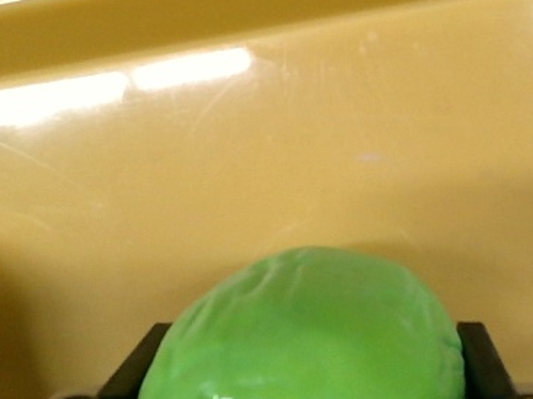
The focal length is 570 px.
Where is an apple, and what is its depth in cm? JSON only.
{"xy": [300, 376], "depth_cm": 10.4}
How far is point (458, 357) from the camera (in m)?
0.12
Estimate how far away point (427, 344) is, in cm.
11.7
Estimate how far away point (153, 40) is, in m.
0.16
